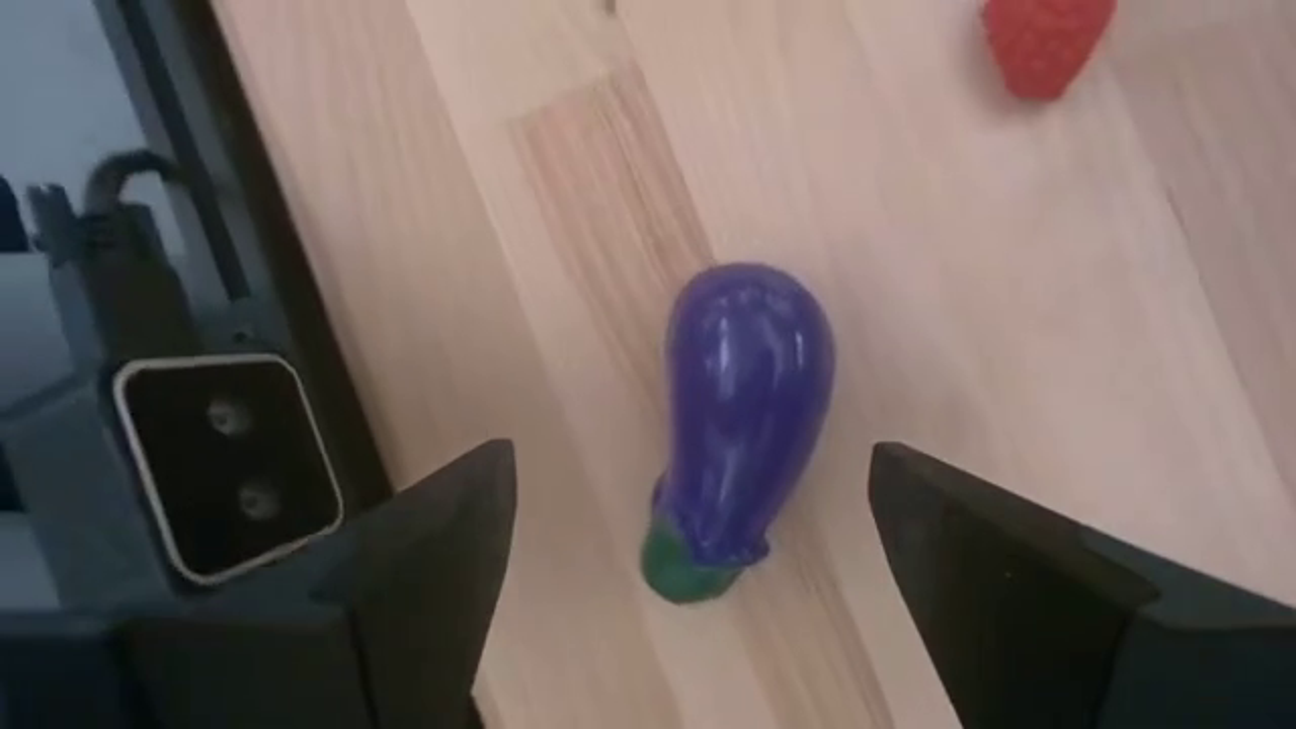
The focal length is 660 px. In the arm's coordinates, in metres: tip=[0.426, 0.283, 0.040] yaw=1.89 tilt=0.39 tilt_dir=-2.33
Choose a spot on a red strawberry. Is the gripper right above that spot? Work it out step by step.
Red strawberry: pixel (1045, 31)
Where the gripper would land: (719, 454)
Offset right in the image ≈ 0.062 m
Offset up in the image ≈ 0.084 m
Image right, in the arm's axes = (cos(yaw), sin(yaw)) = (cos(1.89), sin(1.89)) = (-0.314, 0.949)
Image up, in the arm's axes = (-sin(yaw), cos(yaw)) = (-0.949, -0.314)
Move = offset right · image right + offset up · image up = 0.062 · (-0.314, 0.949) + 0.084 · (-0.949, -0.314) = (-0.099, 0.032) m
Goal = tip + move = (0.426, 0.283) + (-0.099, 0.032) = (0.327, 0.315) m
Distance to move = √((-0.099)² + 0.032²) = 0.104 m
Lined up (within 0.02 m)? 0.104 ≥ 0.02, so no
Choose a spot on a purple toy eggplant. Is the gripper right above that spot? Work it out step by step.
Purple toy eggplant: pixel (750, 337)
Where the gripper would land: (719, 454)
Offset right in the image ≈ 0.005 m
Offset up in the image ≈ 0.022 m
Image right, in the arm's axes = (cos(yaw), sin(yaw)) = (cos(1.89), sin(1.89)) = (-0.314, 0.949)
Image up, in the arm's axes = (-sin(yaw), cos(yaw)) = (-0.949, -0.314)
Move = offset right · image right + offset up · image up = 0.005 · (-0.314, 0.949) + 0.022 · (-0.949, -0.314) = (-0.022, -0.002) m
Goal = tip + move = (0.426, 0.283) + (-0.022, -0.002) = (0.404, 0.281) m
Distance to move = √((-0.022)² + (-0.002)²) = 0.022 m
Lined up (within 0.02 m)? 0.022 ≥ 0.02, so no
